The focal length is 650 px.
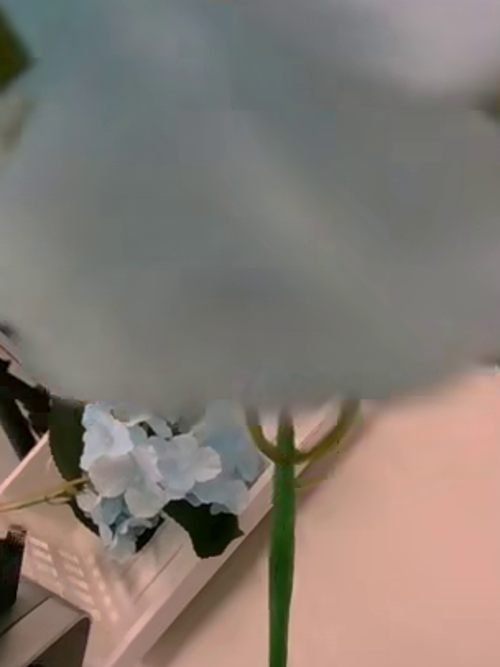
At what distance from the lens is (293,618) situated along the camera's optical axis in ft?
1.598

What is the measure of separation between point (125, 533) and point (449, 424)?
0.331 m

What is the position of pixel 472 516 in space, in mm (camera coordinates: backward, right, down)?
(-445, 156, 129)

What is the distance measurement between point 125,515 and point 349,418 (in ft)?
0.782

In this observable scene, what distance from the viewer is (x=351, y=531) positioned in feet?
1.661

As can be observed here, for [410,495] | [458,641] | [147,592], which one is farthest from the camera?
[147,592]

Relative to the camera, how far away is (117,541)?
61.6 cm

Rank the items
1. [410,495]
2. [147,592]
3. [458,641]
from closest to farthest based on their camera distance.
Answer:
[458,641], [410,495], [147,592]

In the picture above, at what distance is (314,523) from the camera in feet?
1.765

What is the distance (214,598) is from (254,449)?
0.450 feet

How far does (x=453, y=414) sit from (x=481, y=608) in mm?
164

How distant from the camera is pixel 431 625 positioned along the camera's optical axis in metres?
0.412

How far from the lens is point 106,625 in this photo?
23.50 inches

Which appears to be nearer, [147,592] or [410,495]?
[410,495]

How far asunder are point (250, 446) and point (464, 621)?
248 mm

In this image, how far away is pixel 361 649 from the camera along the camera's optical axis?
433 mm

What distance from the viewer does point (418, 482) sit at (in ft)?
1.628

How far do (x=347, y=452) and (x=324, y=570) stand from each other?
0.363 ft

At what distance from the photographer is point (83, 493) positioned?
2.073 feet

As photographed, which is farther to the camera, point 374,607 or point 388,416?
point 388,416

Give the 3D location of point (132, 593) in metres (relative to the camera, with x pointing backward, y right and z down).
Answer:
(-0.613, -0.114, 0.254)

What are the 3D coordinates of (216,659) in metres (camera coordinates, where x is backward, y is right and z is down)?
(-0.509, -0.027, 0.266)
